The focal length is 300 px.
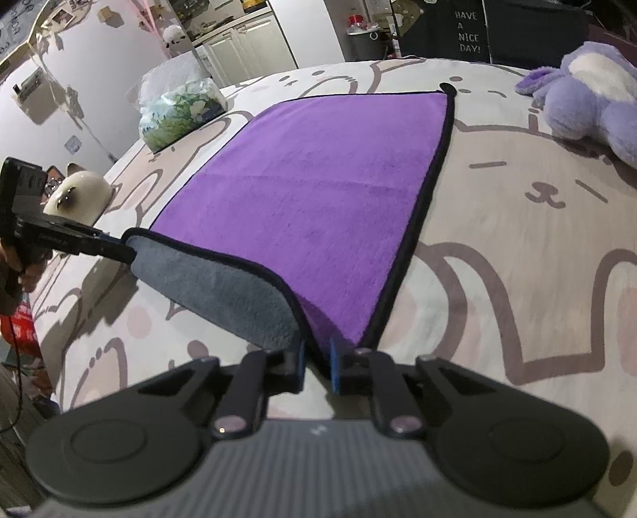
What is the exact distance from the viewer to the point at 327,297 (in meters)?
0.189

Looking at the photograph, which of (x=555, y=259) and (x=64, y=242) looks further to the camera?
(x=64, y=242)

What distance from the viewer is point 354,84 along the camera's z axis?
38.4 centimetres

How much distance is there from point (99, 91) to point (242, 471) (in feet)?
4.023

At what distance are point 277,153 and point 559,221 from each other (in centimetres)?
28.3

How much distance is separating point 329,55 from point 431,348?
7.438 feet

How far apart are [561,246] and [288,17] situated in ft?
7.636

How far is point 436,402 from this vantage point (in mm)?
67

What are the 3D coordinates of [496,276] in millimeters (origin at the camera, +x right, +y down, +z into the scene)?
(111, 3, 159)

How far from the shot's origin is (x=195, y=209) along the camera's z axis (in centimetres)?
30.0

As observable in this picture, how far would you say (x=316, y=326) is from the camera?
174 mm

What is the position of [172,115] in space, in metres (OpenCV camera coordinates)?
(-0.271, -0.291, 0.452)

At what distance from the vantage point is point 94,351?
0.240 meters

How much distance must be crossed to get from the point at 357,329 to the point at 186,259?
15.6cm

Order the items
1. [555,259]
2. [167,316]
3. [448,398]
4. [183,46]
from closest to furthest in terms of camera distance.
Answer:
[448,398]
[555,259]
[167,316]
[183,46]

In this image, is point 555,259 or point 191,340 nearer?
point 555,259

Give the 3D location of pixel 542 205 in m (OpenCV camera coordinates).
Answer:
(0.170, -0.049, 0.172)

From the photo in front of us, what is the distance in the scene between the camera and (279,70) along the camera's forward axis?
2056 millimetres

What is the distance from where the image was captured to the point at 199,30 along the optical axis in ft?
7.250

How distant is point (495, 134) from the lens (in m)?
0.231

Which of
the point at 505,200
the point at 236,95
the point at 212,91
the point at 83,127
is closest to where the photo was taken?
the point at 505,200

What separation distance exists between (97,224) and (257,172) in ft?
1.183

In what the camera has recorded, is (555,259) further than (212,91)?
No
